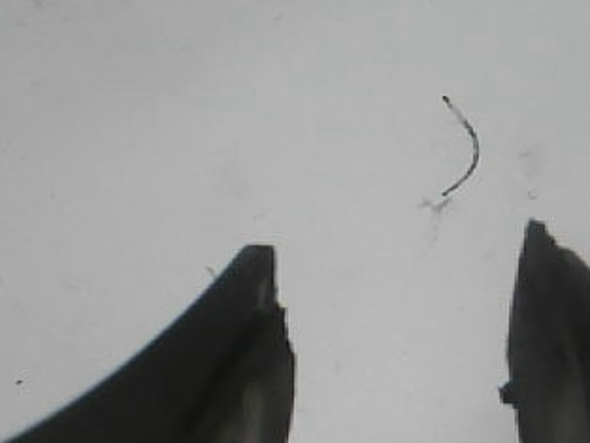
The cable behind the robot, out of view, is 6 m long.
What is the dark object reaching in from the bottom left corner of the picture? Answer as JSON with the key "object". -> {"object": "gripper finger"}
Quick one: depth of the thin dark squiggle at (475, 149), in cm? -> 35.5
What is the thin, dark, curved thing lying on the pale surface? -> A bent wire-like or thread-like strand
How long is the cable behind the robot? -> 6 m
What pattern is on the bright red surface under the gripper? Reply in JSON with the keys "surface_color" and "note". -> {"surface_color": "light grey", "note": "The surface is not bright red; it is a plain pale grey with a few faint smudges."}
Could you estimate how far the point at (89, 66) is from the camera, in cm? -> 38.9
